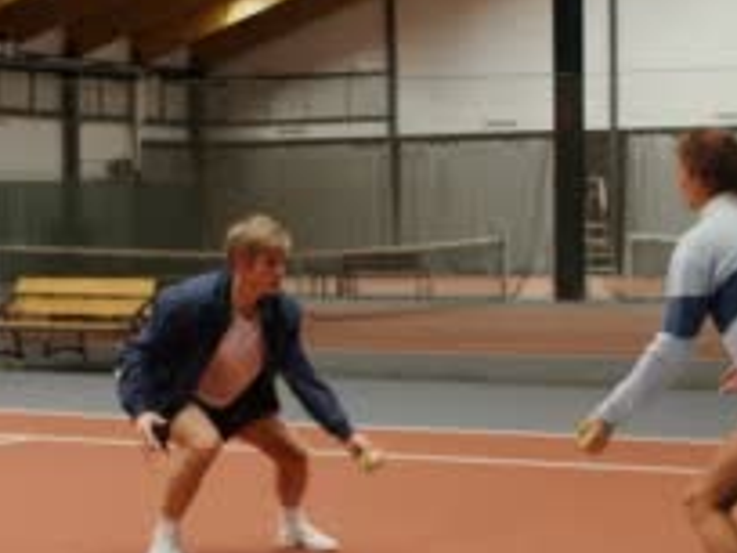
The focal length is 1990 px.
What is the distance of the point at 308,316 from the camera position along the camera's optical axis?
24.1 meters

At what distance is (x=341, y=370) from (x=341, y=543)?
315 inches

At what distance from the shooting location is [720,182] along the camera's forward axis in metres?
5.35

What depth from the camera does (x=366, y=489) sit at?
352 inches

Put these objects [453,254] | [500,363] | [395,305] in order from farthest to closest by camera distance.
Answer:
[453,254], [395,305], [500,363]

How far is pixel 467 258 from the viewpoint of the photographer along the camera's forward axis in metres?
36.8

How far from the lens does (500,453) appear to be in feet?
33.8

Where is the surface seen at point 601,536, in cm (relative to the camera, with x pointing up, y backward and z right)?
(-99, -762, 88)

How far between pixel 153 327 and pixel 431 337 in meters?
13.5

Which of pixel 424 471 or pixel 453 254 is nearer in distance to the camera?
pixel 424 471

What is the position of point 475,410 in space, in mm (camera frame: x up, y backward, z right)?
(-842, -12594, 667)

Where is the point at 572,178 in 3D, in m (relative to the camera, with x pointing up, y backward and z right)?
(1.26, -25.97, 2.63)

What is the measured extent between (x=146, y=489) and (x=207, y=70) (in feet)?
110

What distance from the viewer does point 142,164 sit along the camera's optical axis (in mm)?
41025

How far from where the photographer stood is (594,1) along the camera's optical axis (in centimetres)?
3838

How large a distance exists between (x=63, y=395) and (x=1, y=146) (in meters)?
24.7

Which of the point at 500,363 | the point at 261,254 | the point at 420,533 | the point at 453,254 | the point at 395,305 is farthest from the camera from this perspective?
the point at 453,254

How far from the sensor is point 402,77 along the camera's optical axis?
39752mm

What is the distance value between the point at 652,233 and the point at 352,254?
10547mm

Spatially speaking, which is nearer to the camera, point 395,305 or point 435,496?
point 435,496

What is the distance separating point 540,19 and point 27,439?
95.0 feet

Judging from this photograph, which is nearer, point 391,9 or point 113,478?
point 113,478

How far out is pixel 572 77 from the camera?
25.6 metres
